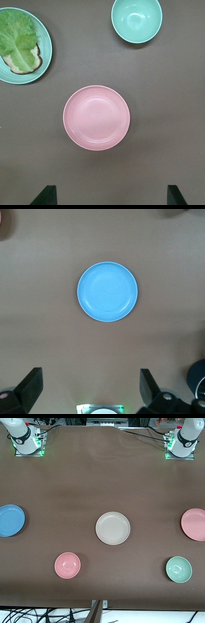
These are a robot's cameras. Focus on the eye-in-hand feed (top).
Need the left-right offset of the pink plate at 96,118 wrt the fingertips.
Left by 75 mm
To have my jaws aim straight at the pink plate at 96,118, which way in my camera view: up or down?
Up
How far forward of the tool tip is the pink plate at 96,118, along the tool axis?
Around 421 mm
